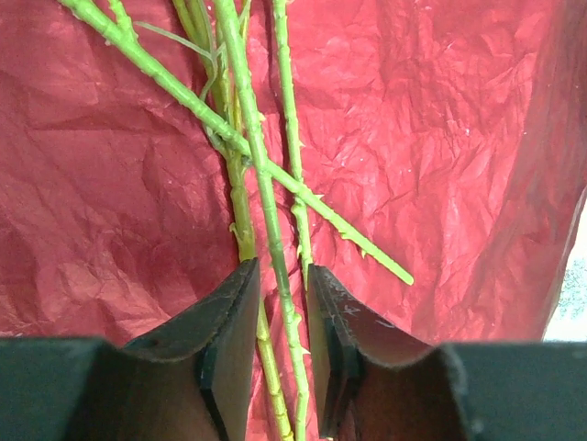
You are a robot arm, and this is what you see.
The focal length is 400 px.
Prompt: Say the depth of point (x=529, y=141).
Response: About 233 mm from the camera.

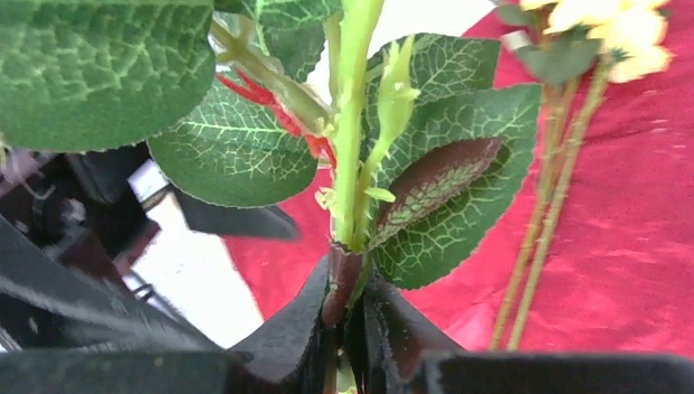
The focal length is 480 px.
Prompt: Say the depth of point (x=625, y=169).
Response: About 417 mm from the camera.

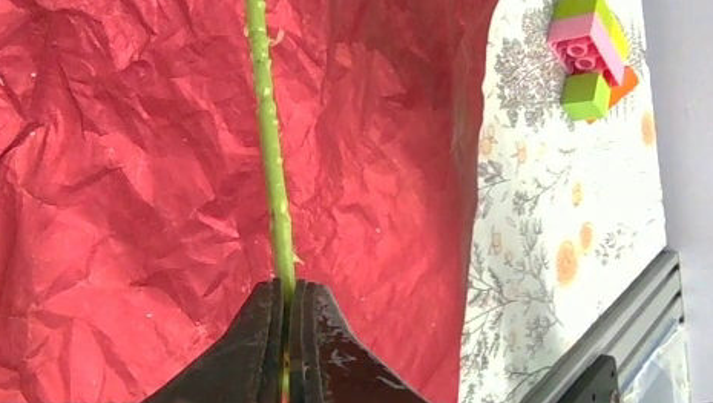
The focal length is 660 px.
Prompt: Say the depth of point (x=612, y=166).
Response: About 583 mm from the camera.

